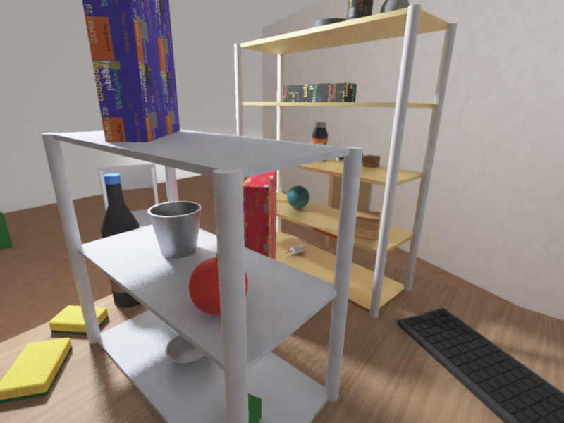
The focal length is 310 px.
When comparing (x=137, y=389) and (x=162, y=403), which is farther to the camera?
(x=137, y=389)

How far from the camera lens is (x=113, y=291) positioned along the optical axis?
2.306ft

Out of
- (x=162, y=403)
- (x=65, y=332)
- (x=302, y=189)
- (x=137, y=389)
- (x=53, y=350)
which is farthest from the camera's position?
(x=302, y=189)

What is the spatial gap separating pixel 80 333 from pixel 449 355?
2.341 feet

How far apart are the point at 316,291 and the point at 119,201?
47.4cm

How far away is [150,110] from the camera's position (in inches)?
15.93

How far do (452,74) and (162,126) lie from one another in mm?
2615

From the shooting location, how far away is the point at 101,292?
228.4 cm

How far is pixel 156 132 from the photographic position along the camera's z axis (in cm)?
43.1

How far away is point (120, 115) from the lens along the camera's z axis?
38.0cm

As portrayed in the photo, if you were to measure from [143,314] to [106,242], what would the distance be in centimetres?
20.2

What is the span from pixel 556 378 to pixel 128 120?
2.619ft

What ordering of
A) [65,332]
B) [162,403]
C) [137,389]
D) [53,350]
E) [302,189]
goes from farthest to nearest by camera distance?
[302,189]
[65,332]
[53,350]
[137,389]
[162,403]

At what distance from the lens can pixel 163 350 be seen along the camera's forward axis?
0.579 metres

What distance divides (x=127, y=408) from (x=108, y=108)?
1.442ft

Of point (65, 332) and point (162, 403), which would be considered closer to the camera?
point (162, 403)

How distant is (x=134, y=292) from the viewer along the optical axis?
1.366 feet

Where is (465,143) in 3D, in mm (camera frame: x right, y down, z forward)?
(1410, -522, 2380)

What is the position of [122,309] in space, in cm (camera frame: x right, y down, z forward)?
(-36.2, 22.3, 70.3)

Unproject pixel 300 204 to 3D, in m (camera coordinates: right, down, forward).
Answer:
(0.054, -0.021, 0.889)

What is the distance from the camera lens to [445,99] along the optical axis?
97.14 inches

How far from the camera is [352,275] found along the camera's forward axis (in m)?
0.848

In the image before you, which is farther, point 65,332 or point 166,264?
point 65,332
